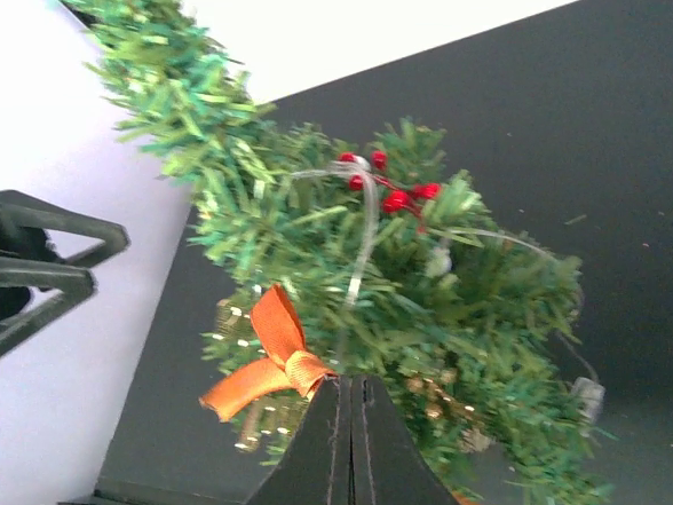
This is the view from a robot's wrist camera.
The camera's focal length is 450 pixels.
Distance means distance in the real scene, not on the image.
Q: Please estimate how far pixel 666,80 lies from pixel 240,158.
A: about 59 cm
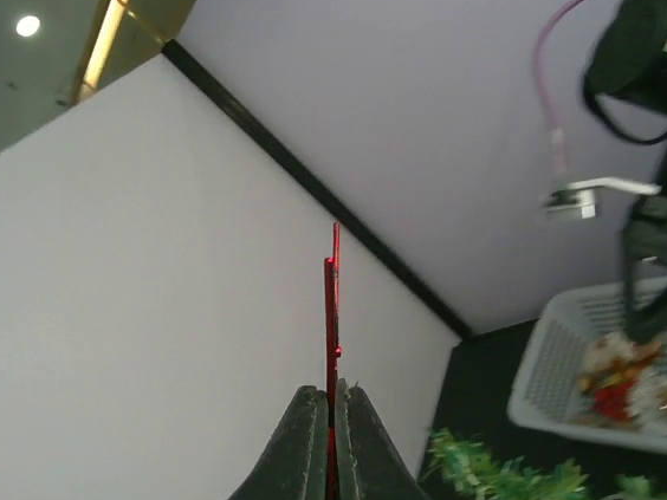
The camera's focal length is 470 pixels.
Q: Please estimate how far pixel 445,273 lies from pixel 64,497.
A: about 83 cm
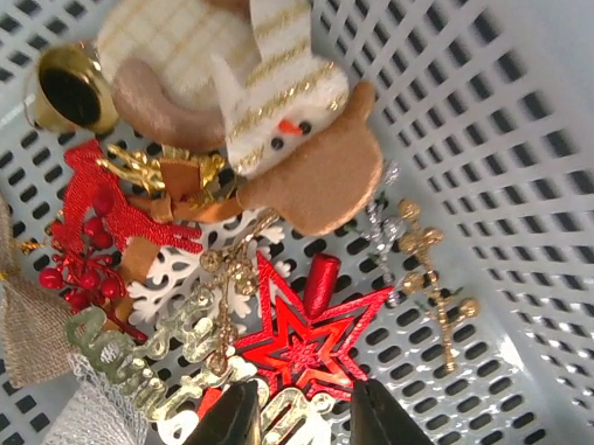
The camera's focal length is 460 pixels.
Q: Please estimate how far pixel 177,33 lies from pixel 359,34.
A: about 7 cm
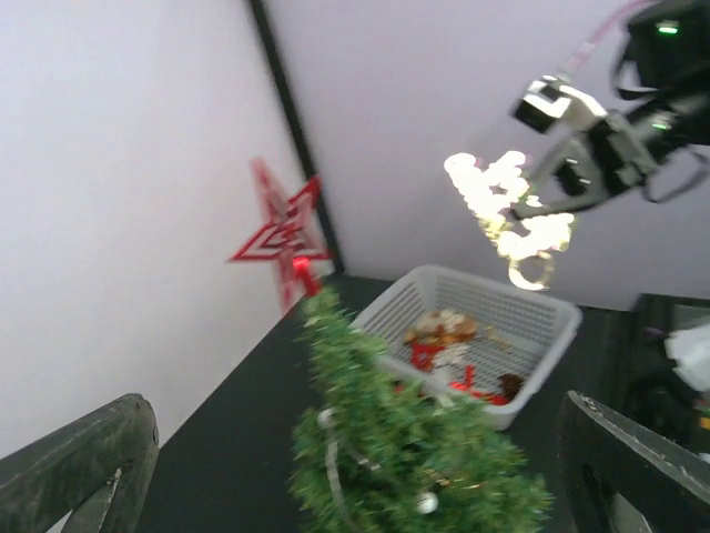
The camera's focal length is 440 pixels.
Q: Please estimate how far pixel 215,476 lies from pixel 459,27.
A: about 88 cm
